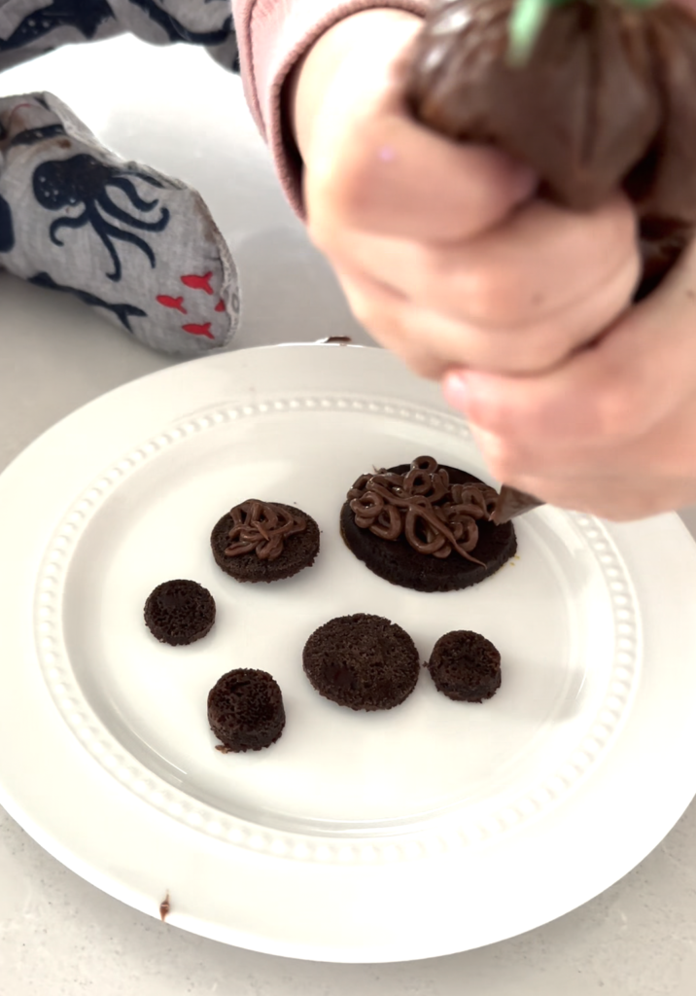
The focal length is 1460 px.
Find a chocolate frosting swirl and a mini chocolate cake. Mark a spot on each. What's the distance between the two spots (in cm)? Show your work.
Chocolate frosting swirl: pixel (422, 508), depth ~ 51.7 cm
Mini chocolate cake: pixel (426, 526), depth ~ 51.7 cm
Offset in the image plane ~ 0.6 cm
Depth offset = 51.7 - 51.7 = 0.0 cm
Straight-line distance = sqrt(offset in the image plane**2 + depth offset**2) = sqrt(0.6**2 + 0.0**2) = 0.6 cm
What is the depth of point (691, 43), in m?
0.30
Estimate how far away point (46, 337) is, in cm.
58.2
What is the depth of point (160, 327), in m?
0.56
